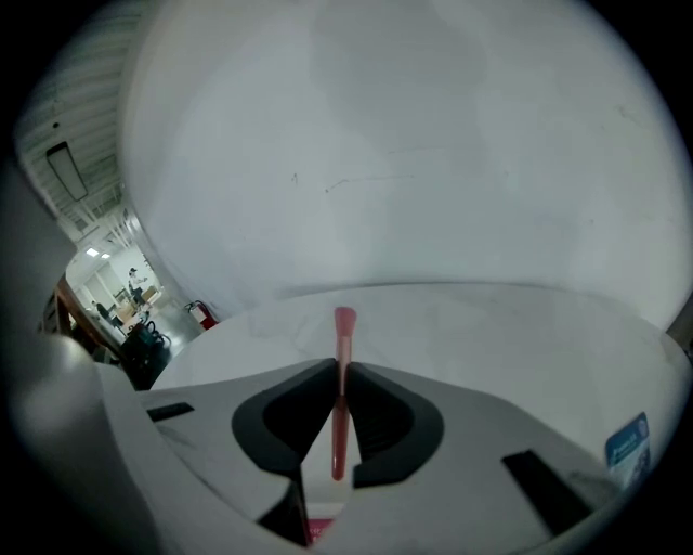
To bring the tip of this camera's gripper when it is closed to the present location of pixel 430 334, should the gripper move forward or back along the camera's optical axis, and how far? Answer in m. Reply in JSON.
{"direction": "forward", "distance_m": 0.084}

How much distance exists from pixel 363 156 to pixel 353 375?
0.827ft

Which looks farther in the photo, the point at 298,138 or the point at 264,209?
the point at 264,209

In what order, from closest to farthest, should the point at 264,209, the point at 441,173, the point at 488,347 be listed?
1. the point at 488,347
2. the point at 441,173
3. the point at 264,209

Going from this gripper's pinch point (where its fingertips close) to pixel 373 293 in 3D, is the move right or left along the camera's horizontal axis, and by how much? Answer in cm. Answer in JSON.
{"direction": "right", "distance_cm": 5.6}

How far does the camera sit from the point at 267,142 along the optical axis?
0.223 metres

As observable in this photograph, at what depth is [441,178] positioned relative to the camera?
0.174 metres

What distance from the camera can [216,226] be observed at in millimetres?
424

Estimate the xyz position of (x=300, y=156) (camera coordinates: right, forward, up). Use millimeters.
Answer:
(-72, 224, 195)

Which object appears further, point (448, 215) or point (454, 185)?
point (448, 215)

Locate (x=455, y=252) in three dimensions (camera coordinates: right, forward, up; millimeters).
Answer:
(169, 220, 39)

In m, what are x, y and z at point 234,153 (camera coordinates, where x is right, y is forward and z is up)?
(-0.233, 0.254, 0.261)

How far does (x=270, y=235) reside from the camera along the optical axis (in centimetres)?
35.4

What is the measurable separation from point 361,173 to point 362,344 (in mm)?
239

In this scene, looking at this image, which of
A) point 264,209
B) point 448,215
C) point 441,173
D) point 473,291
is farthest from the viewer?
point 264,209

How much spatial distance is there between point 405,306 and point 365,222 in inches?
5.74

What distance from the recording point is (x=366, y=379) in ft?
0.265

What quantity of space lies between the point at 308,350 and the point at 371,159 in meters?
0.282

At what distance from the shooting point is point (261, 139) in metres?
0.221

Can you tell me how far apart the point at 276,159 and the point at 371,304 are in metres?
0.301

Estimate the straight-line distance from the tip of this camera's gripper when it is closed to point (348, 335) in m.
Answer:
0.020

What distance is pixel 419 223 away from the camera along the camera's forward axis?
0.221 m

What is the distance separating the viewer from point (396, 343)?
0.638 feet

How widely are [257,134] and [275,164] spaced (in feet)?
0.233

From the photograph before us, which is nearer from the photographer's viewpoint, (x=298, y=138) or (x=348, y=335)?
(x=348, y=335)

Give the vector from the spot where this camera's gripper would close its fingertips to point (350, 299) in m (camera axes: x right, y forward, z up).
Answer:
(0.016, 0.172, 0.014)

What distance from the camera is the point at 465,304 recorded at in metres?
0.207
